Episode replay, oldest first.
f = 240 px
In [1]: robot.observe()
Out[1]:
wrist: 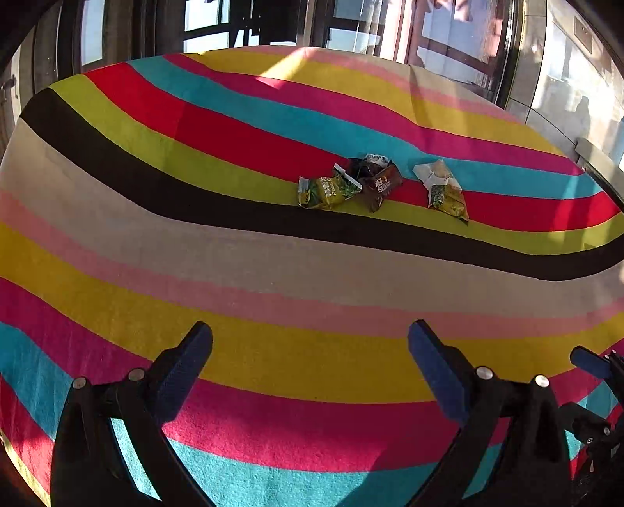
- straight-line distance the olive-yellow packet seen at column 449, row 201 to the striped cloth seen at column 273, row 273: 22.7 cm.
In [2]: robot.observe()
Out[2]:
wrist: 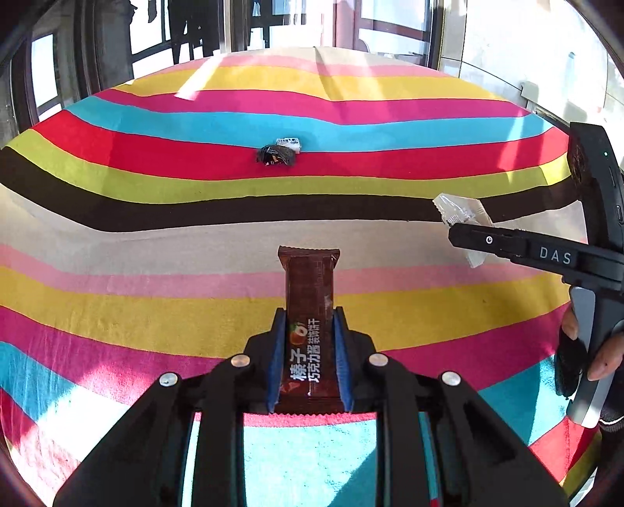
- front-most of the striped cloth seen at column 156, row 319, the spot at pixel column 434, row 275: The striped cloth seen at column 156, row 319.
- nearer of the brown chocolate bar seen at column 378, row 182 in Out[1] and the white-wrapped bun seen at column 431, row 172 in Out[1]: The brown chocolate bar.
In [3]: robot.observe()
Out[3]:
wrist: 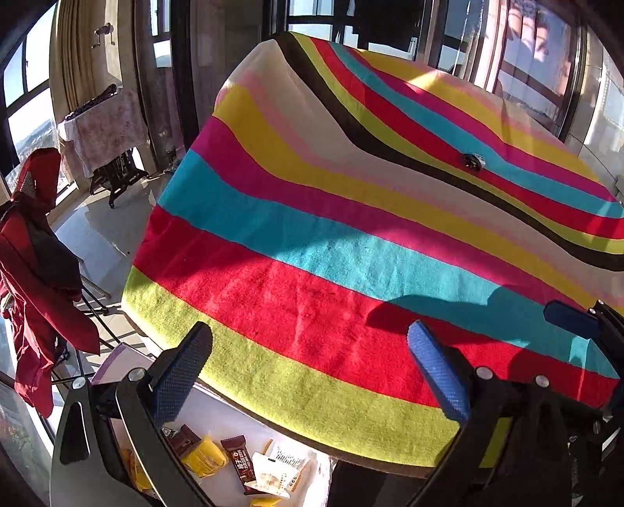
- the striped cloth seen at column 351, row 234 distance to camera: 21.8 cm.
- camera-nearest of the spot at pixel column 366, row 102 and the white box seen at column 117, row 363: The white box seen at column 117, row 363.
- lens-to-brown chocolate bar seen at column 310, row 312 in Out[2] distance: 11.6 cm.
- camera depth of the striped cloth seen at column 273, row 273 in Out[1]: 17.7 cm.
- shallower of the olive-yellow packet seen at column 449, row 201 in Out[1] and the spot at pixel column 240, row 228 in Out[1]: The spot at pixel column 240, row 228 in Out[1].
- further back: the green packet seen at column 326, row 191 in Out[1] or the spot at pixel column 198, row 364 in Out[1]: The green packet seen at column 326, row 191 in Out[1].
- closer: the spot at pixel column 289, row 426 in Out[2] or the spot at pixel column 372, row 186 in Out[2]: The spot at pixel column 289, row 426 in Out[2].
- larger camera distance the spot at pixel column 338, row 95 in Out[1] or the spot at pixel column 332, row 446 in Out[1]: The spot at pixel column 338, row 95 in Out[1].
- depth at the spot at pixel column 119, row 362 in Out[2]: 11.9 cm.
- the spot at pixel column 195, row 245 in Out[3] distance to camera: 19.8 cm.
